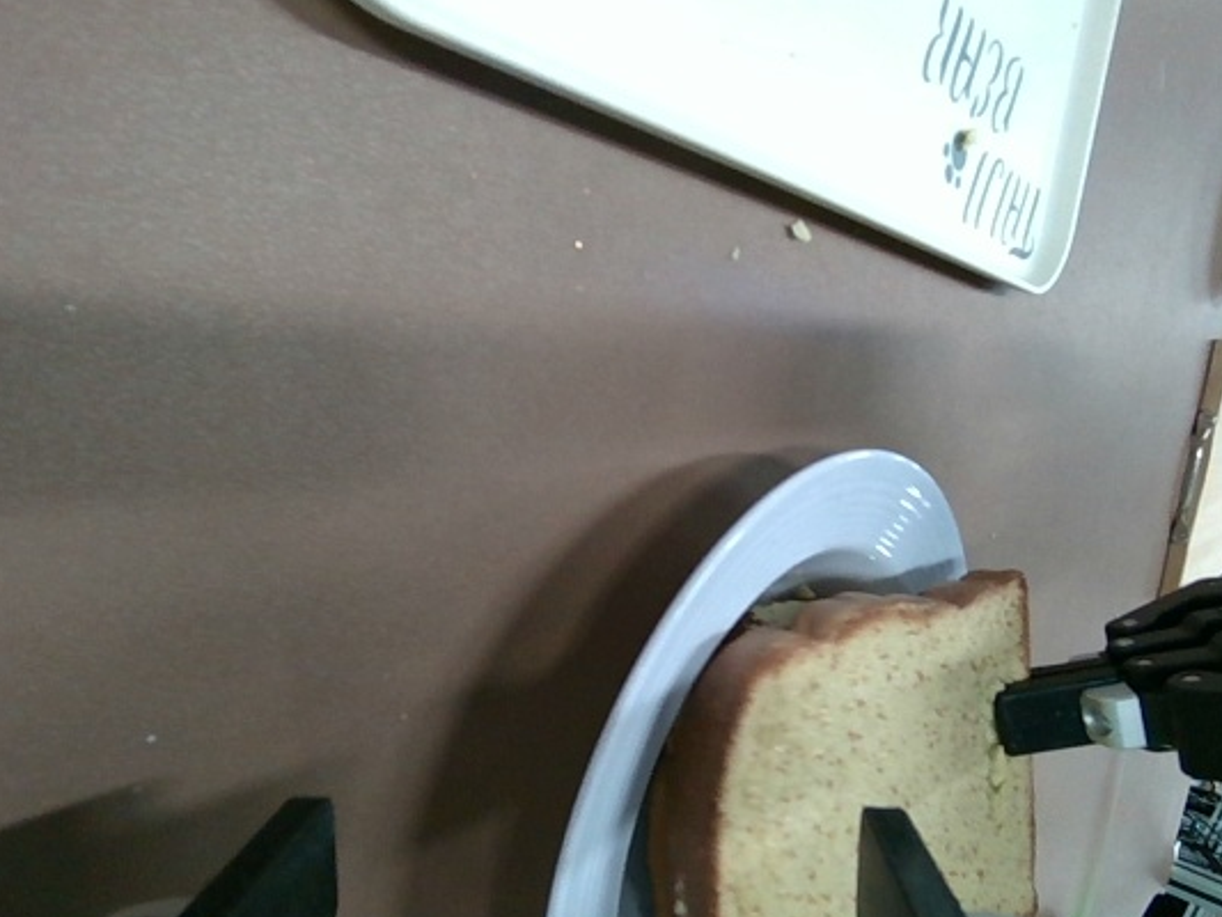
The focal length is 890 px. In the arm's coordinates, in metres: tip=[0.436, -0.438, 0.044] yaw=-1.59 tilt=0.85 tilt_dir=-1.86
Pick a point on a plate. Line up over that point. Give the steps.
Plate: pixel (863, 519)
Where the gripper would land: (431, 756)
Gap right in the image ≈ 0.131 m
Gap up in the image ≈ 0.031 m
Image right, in the arm's axes = (cos(yaw), sin(yaw)) = (cos(-1.59), sin(-1.59)) = (-0.019, -1.000)
Image up, in the arm's axes = (-sin(yaw), cos(yaw)) = (1.000, -0.019)
Move = gap right × image right + gap up × image up = 0.131 × (-0.019, -1.000) + 0.031 × (1.000, -0.019) = (0.029, -0.132) m
New position = tip + move = (0.436, -0.438) + (0.029, -0.132) = (0.465, -0.570) m
Length of the move = √(0.029² + (-0.132)²) = 0.135 m
Lined up before the move (within 0.02 m)? 0.135 ≥ 0.02, so no
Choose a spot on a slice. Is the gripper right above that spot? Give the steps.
Slice: pixel (842, 714)
Where the gripper would land: (431, 756)
Gap right in the image ≈ 0.092 m
Gap up in the image ≈ -0.011 m (measured parallel to the ground, though from here the point appears above the landing spot)
Image right, in the arm's axes = (cos(yaw), sin(yaw)) = (cos(-1.59), sin(-1.59)) = (-0.019, -1.000)
Image up, in the arm's axes = (-sin(yaw), cos(yaw)) = (1.000, -0.019)
Move = gap right × image right + gap up × image up = 0.092 × (-0.019, -1.000) + (-0.011) × (1.000, -0.019) = (-0.013, -0.092) m
New position = tip + move = (0.436, -0.438) + (-0.013, -0.092) = (0.423, -0.530) m
Length of the move = √((-0.013)² + (-0.092)²) = 0.093 m
Lined up (within 0.02 m)? 0.093 ≥ 0.02, so no
